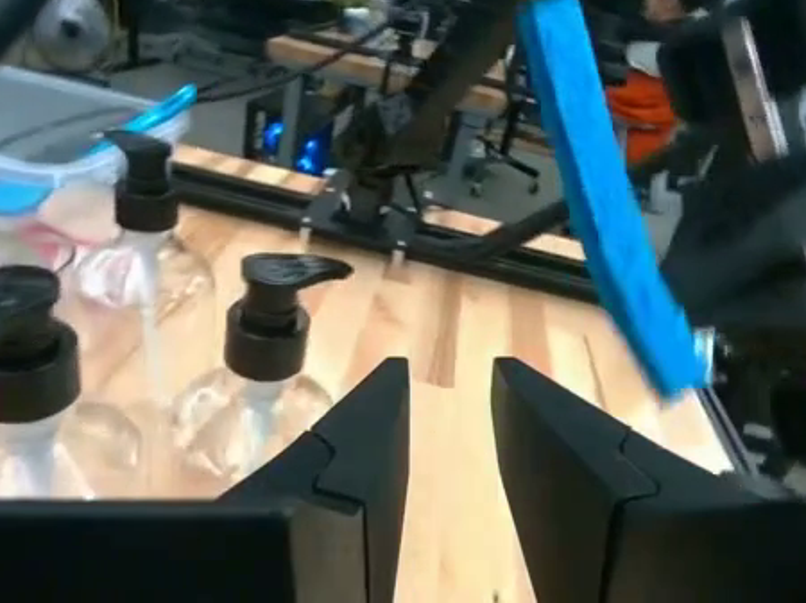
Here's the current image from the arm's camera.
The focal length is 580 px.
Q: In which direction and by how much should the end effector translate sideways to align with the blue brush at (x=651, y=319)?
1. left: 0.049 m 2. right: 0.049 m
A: 2
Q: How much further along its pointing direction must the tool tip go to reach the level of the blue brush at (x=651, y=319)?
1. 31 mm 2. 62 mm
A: 1
